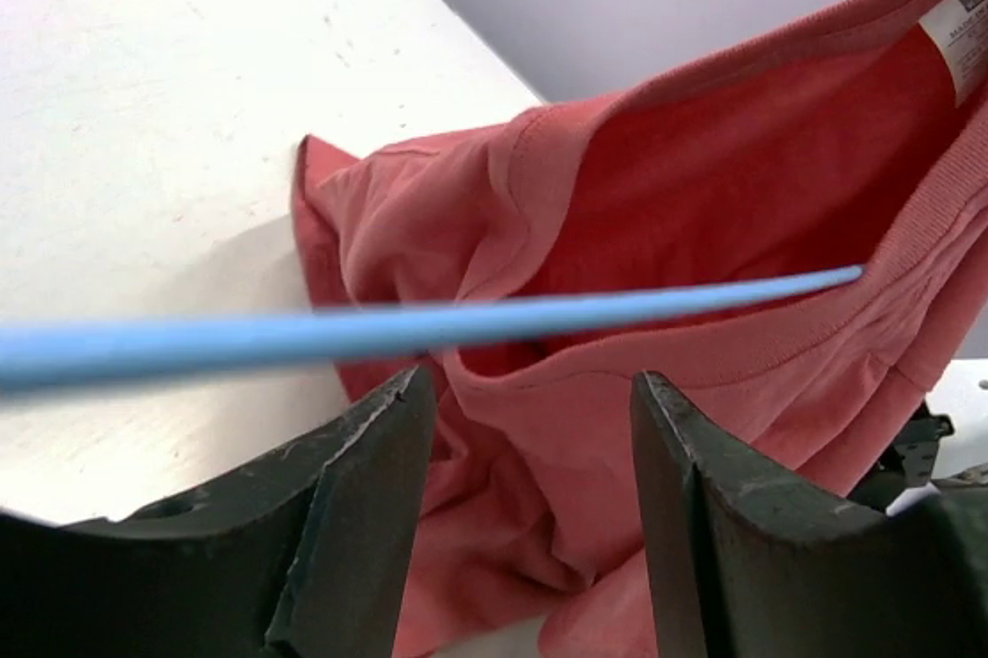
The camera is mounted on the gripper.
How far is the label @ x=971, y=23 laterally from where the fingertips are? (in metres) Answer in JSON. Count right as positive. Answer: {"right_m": 0.112}
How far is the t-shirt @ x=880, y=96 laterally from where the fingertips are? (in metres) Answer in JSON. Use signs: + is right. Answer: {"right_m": 0.098}
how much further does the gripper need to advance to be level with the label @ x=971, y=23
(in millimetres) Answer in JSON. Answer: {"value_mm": 87}
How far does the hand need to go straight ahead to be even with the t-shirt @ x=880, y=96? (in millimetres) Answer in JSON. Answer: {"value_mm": 90}
